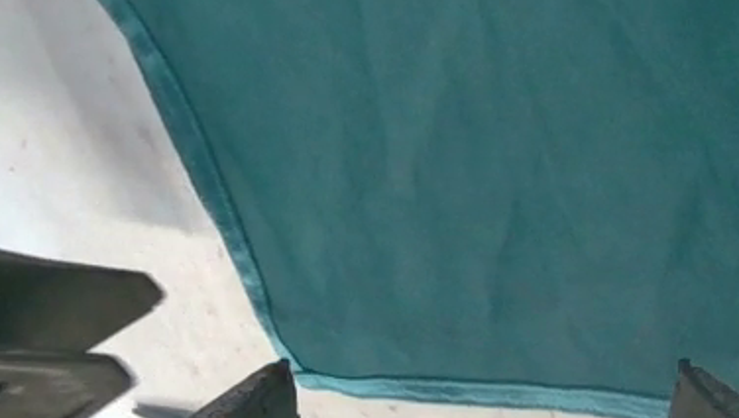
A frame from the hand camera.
### Guess how far the spot at pixel column 213, row 24 is from the lens. Answer in inches. Reply in plain English.
The z-distance from the camera to the spot at pixel column 213, row 24 is 10.7 inches.

### From where this photo was taken, how far away is the spot at pixel column 539, row 207? Answer in inches. Reply in plain English.
The spot at pixel column 539, row 207 lies at roughly 8.1 inches from the camera.

### how far away is the spot at pixel column 458, row 377 from the camera in this shot
Answer in inches. Reply in plain English.
Measured from the camera, the spot at pixel column 458, row 377 is 10.2 inches away.

### Tell me the distance between the camera and the spot at pixel column 396, row 332. Answer in inches. Reply in plain English.
The spot at pixel column 396, row 332 is at a depth of 10.7 inches.

### Which is at a greater distance from the camera, the spot at pixel column 525, row 364 or the spot at pixel column 708, row 314? Reply in plain English.
In this photo, of the spot at pixel column 525, row 364 and the spot at pixel column 708, row 314, the more distant one is the spot at pixel column 525, row 364.

